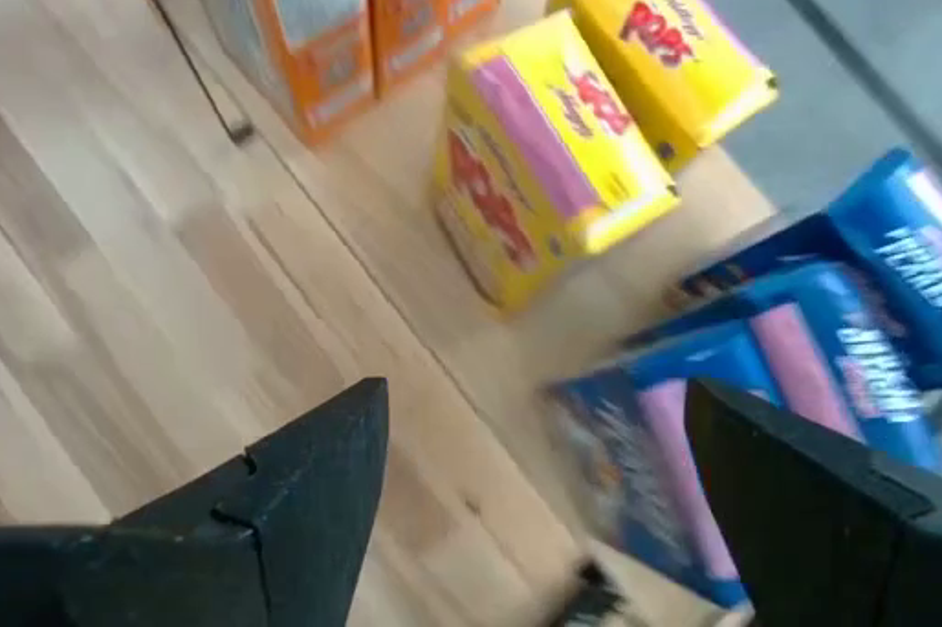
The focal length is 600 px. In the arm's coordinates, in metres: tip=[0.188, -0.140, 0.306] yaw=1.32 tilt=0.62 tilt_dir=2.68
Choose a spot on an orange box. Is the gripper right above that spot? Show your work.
Orange box: at (286, 11)
Where the gripper would land: (437, 432)
Gap right in the picture ≈ -0.069 m
Gap up in the picture ≈ 0.133 m
Picture right, in the arm's axes = (cos(yaw), sin(yaw)) = (cos(1.32), sin(1.32)) = (0.248, 0.969)
Picture up, in the arm's axes = (-sin(yaw), cos(yaw)) = (-0.969, 0.248)
Move = gap right × picture right + gap up × picture up = -0.069 × (0.248, 0.969) + 0.133 × (-0.969, 0.248) = (-0.146, -0.034) m
Goal = tip + move = (0.188, -0.140) + (-0.146, -0.034) = (0.042, -0.174) m
Length of the move = √((-0.146)² + (-0.034)²) = 0.150 m
Lined up (within 0.02 m)? 0.150 ≥ 0.02, so no
